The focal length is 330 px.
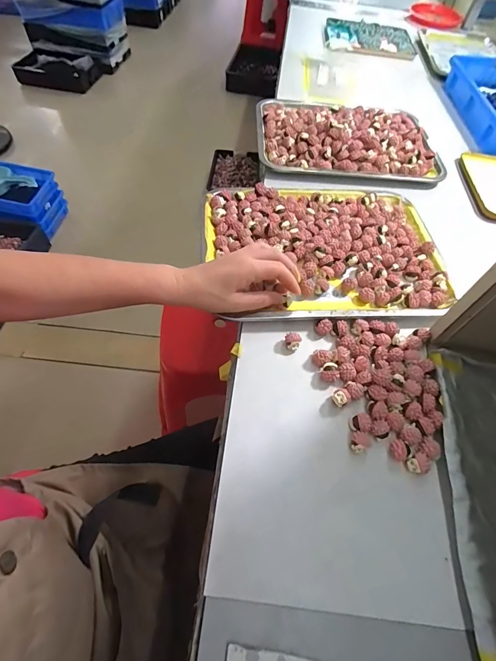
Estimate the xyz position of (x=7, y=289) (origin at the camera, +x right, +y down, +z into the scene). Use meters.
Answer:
(-0.230, -0.039, 0.316)

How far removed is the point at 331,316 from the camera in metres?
0.414

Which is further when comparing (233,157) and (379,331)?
(233,157)

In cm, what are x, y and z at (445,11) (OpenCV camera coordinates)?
(71.6, -115.7, 119.6)

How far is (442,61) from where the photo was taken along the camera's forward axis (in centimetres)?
103.3

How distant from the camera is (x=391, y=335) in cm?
40.9

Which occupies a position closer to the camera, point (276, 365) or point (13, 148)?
point (276, 365)

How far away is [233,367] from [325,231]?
0.259 metres

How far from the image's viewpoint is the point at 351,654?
9.95 inches

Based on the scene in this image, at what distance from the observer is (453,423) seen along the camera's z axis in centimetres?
34.2

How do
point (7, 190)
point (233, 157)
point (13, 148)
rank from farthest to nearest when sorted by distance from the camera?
point (13, 148)
point (233, 157)
point (7, 190)

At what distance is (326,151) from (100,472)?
650 millimetres

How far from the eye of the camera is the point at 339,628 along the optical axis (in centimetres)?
26.2

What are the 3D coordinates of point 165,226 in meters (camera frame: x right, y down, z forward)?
(-0.613, -0.774, 2.454)

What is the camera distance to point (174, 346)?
0.724 meters

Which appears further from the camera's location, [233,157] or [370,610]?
[233,157]

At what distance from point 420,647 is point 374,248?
1.432ft

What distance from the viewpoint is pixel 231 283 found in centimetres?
37.1

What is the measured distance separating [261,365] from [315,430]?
0.310 feet

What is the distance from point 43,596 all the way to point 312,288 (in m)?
0.389

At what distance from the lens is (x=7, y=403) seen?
3.886 ft

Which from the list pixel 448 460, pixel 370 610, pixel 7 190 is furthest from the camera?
pixel 7 190

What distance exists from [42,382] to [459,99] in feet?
5.118
